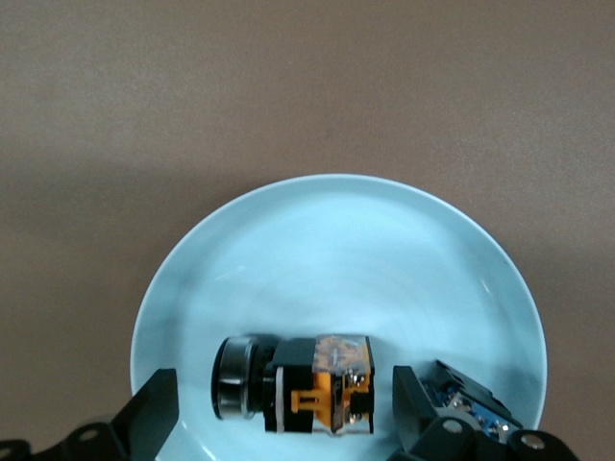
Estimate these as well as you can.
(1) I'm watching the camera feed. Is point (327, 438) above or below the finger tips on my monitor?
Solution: below
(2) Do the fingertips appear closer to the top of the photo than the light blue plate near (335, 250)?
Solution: no
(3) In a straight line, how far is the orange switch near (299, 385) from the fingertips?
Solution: roughly 1.8 centimetres
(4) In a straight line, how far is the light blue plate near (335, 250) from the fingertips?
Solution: roughly 6.0 centimetres
